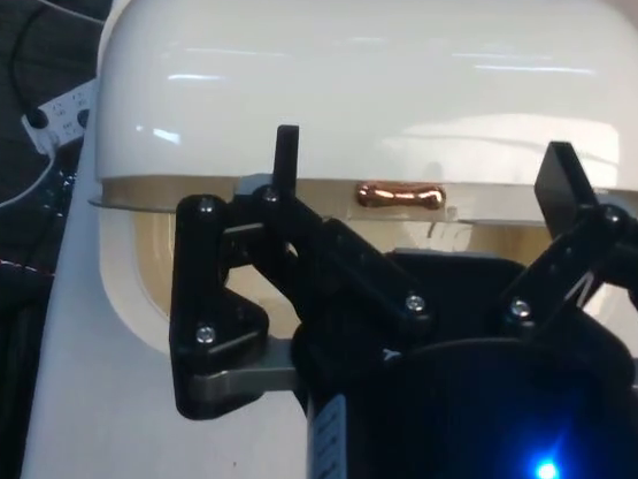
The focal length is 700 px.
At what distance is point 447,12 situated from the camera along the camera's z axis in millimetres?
365

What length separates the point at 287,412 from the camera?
24.31 inches

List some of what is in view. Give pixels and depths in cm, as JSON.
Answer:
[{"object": "copper handle", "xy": [401, 195], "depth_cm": 33.6}]

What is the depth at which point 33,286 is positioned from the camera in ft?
4.611

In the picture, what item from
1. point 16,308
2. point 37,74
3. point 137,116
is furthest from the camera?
point 37,74

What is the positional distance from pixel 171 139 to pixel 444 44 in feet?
0.476

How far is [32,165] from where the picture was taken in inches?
55.05

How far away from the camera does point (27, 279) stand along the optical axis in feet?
4.609

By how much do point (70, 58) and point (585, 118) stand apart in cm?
123.8

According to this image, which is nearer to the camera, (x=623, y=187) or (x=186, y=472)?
(x=623, y=187)

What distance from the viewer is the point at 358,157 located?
340mm

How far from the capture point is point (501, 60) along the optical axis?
35.8 cm

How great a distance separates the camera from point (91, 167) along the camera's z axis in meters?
0.598

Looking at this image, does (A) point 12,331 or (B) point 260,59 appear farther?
(A) point 12,331

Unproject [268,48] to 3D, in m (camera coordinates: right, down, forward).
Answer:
(-0.025, -0.095, 0.350)

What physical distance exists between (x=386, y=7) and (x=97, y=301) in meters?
0.380

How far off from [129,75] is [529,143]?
0.201m

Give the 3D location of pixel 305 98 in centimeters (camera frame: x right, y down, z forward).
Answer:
(-0.7, -6.9, 34.5)
